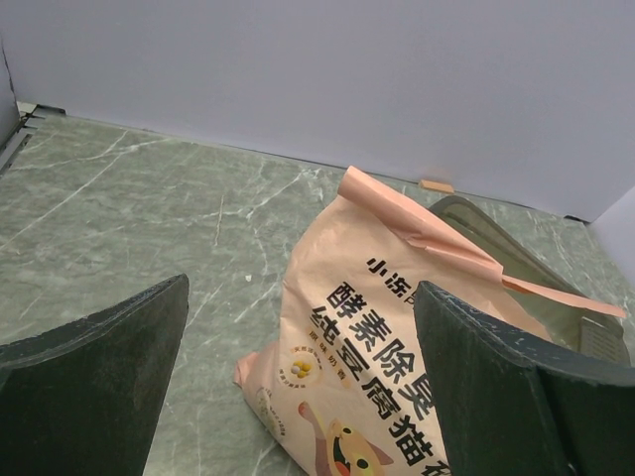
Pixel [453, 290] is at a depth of 24 cm.
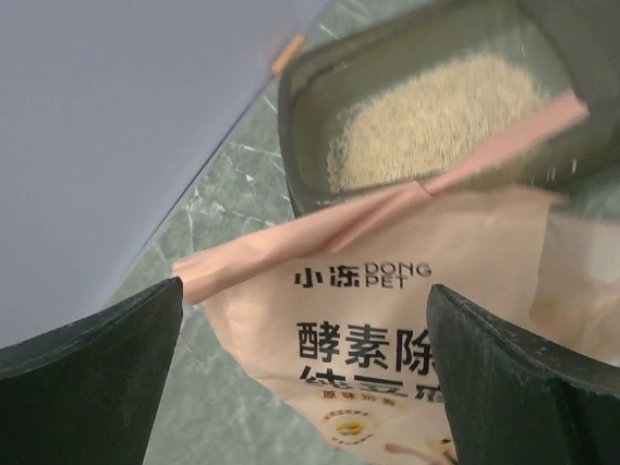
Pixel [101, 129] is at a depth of 57 cm.
